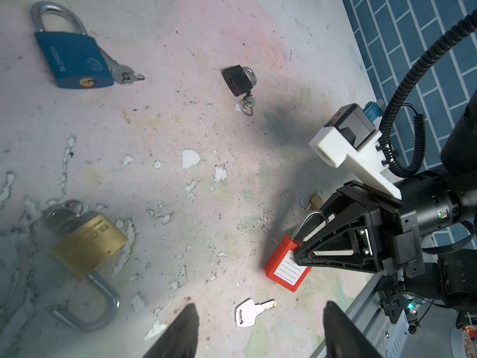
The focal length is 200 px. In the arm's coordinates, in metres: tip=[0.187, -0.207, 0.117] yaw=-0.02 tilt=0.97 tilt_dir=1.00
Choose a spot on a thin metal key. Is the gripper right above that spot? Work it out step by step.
Thin metal key: pixel (247, 311)
Going straight down, the gripper lands at: (180, 291)
Offset right in the picture ~ 0.070 m
Offset up in the picture ~ -0.023 m
Picture right, in the arm's axes = (cos(yaw), sin(yaw)) = (cos(-0.02), sin(-0.02)) = (1.000, -0.020)
Picture up, in the arm's axes = (-sin(yaw), cos(yaw)) = (0.020, 1.000)
Move = offset right * picture right + offset up * picture up = 0.070 * (1.000, -0.020) + (-0.023) * (0.020, 1.000) = (0.070, -0.024) m
New position = tip + move = (0.187, -0.207) + (0.070, -0.024) = (0.257, -0.231) m
Length of the move = sqrt(0.070**2 + (-0.024)**2) = 0.074 m
Lined up (within 0.02 m)? 0.074 >= 0.02, so no
